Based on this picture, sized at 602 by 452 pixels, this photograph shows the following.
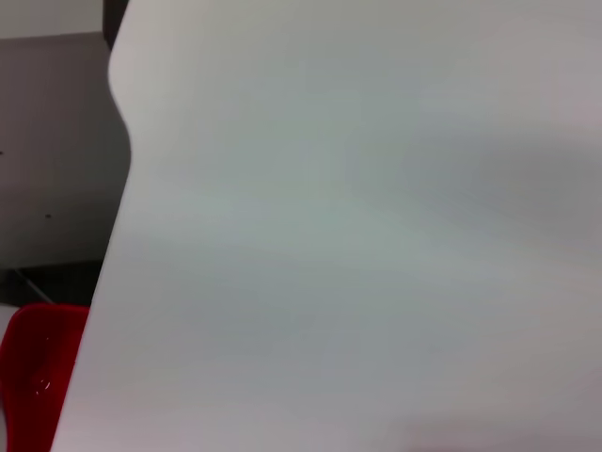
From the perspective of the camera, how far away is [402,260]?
237mm

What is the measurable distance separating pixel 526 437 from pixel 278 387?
0.091m

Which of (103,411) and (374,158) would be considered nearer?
(103,411)

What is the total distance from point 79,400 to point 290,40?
193 mm

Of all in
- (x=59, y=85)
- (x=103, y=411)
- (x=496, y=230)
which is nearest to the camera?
(x=103, y=411)

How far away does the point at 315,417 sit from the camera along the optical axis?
0.685 ft

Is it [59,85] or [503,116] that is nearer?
[503,116]

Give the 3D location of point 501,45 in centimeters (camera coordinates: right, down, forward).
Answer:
(9.9, -9.2, 29.1)

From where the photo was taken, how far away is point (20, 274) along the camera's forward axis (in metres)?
1.024

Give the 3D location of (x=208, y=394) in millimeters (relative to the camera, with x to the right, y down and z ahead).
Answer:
(-37, 62, 213)

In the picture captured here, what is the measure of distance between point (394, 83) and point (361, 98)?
1.9 centimetres

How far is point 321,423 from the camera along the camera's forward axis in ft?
0.682

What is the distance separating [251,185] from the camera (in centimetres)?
25.3

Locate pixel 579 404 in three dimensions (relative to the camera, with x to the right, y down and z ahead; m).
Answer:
(0.100, 0.065, 0.211)

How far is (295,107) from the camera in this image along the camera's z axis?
0.273m

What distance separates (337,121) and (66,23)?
0.437 m

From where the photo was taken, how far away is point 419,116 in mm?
270

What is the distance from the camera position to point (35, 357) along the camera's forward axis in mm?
706

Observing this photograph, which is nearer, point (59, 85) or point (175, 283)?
point (175, 283)

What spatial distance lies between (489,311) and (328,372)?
0.069 metres

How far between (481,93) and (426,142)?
4.1cm

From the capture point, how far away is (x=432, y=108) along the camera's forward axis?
0.894 ft

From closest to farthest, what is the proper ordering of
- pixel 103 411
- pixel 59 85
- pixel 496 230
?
pixel 103 411
pixel 496 230
pixel 59 85
